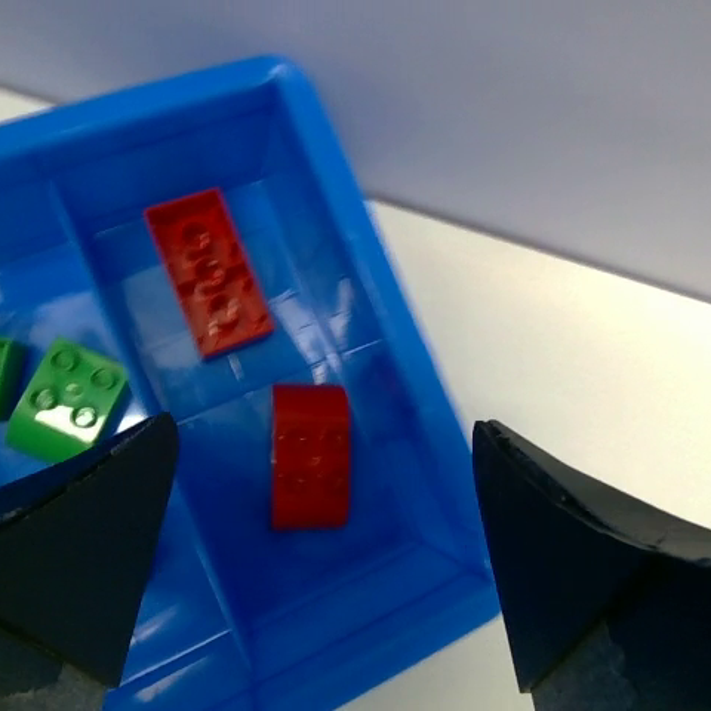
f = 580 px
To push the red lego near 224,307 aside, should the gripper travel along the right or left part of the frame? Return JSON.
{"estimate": "left"}
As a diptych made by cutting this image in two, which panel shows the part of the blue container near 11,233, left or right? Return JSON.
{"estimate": "left"}
